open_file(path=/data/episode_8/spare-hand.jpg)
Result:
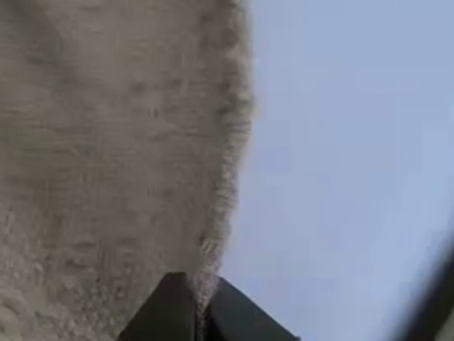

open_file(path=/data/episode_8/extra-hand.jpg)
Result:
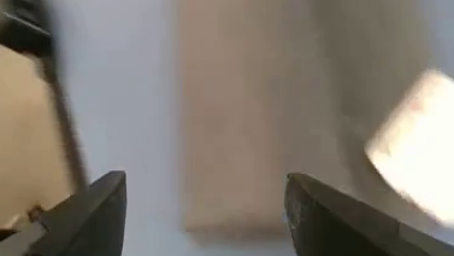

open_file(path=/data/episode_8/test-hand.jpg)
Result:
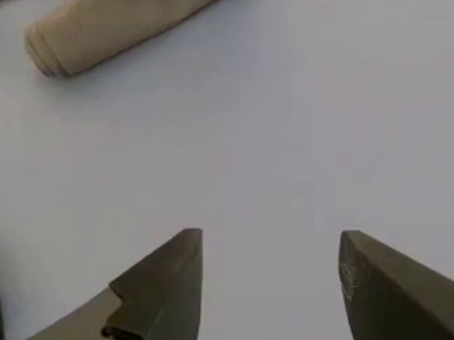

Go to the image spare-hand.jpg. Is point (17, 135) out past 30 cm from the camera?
No

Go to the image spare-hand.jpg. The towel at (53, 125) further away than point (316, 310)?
No

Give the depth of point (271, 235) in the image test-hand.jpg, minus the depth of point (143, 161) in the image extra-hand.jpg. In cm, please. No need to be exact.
15 cm

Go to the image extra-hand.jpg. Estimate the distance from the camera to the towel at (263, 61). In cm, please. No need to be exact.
Approximately 22 cm

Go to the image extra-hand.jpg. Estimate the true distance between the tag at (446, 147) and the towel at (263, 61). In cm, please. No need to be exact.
Approximately 10 cm

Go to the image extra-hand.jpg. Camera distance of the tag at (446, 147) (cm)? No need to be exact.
Approximately 18 cm

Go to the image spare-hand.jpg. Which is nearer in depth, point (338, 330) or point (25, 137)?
Point (25, 137)

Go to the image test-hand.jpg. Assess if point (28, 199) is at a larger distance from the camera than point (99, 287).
Yes

